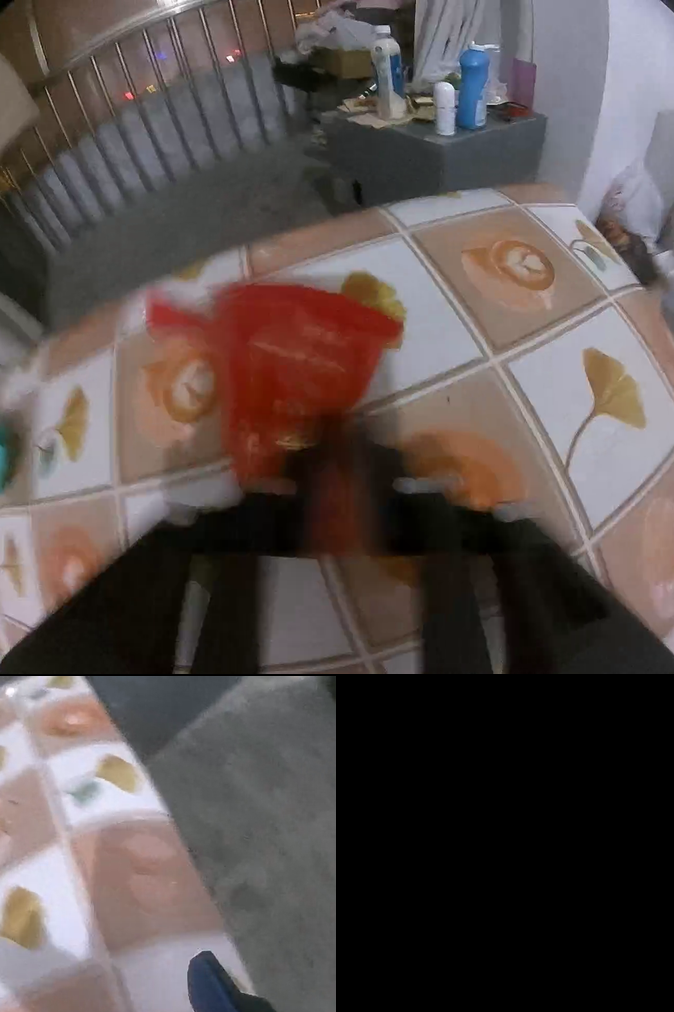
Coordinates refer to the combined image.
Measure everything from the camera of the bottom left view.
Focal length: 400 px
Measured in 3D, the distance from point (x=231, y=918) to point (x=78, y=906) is 0.526 m.
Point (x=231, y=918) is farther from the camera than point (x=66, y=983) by 0.516 m.
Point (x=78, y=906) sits 0.218 m from the camera.
